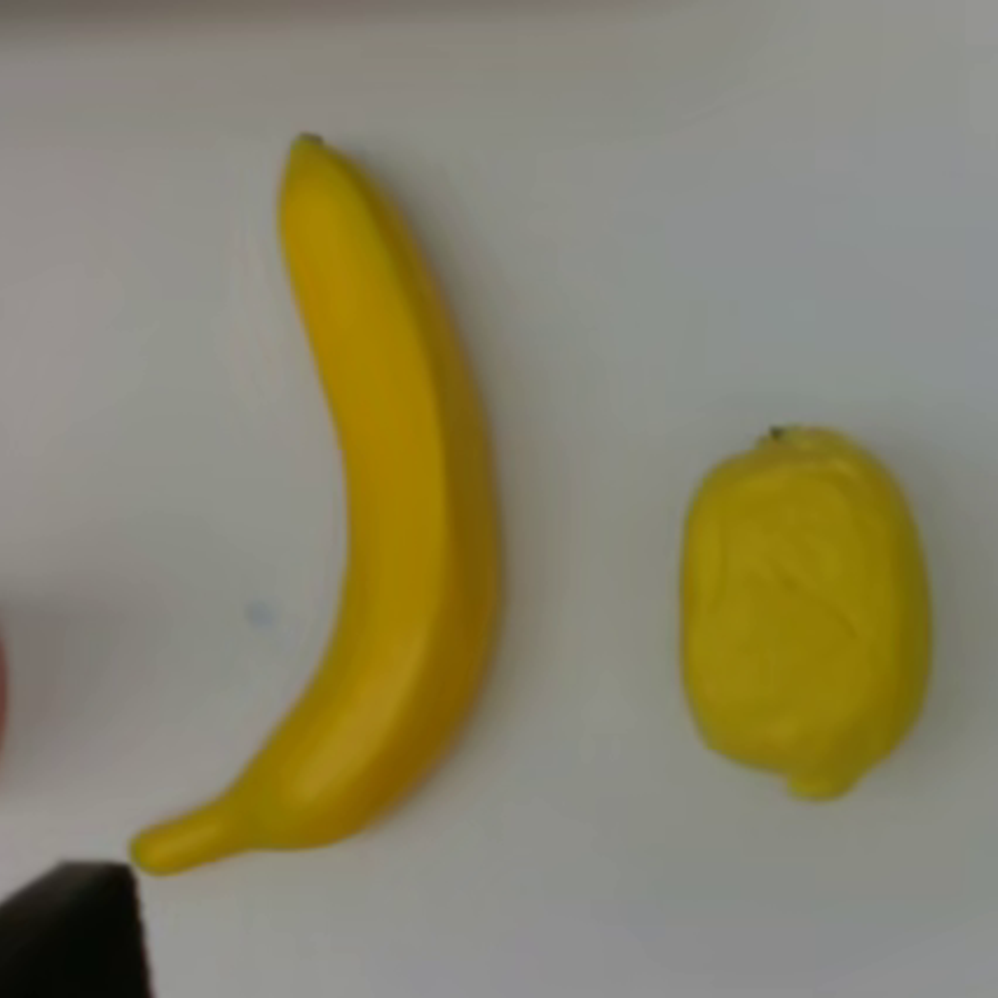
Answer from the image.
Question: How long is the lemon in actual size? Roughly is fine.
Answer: approximately 9 centimeters

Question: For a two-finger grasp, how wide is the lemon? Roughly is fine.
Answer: approximately 6 centimeters

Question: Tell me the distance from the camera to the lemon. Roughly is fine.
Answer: approximately 31 centimeters

